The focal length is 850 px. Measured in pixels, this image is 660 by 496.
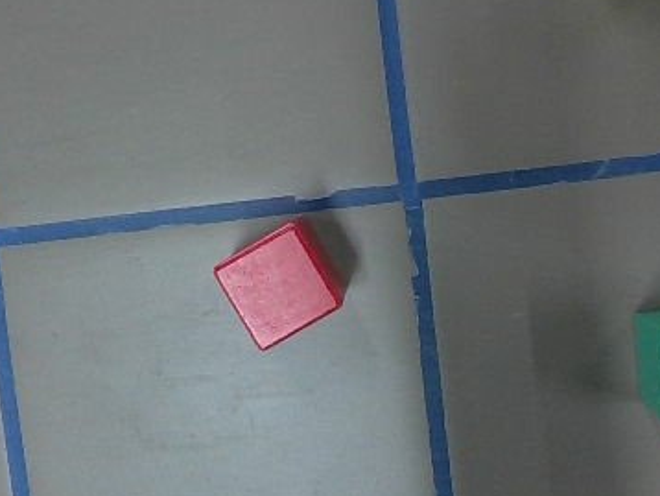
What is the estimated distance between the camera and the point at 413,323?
475mm

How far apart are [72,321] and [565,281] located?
0.905 ft

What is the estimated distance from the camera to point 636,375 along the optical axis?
46.9cm

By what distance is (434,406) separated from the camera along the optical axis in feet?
1.573

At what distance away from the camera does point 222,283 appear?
1.421 feet

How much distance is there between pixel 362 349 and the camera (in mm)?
478

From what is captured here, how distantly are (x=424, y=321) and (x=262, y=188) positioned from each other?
0.116m

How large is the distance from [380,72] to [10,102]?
20.7cm

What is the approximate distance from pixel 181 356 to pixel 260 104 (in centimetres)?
14.9

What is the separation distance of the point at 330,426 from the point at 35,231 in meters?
0.199

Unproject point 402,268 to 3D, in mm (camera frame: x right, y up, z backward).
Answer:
(40, -11, -471)

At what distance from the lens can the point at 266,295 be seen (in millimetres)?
432

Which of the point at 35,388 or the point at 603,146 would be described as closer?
the point at 603,146

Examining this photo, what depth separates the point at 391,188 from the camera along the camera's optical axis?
46.6cm

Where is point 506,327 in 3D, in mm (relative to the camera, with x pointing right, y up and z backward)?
(97, -44, -471)

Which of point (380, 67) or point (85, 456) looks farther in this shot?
point (85, 456)

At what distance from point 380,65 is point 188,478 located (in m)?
0.257

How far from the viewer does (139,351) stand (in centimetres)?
48.7

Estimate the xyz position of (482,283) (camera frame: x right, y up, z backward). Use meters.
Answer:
(0.084, -0.019, -0.469)

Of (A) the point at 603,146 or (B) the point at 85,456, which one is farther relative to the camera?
(B) the point at 85,456

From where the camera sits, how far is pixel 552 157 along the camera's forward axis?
1.505 ft
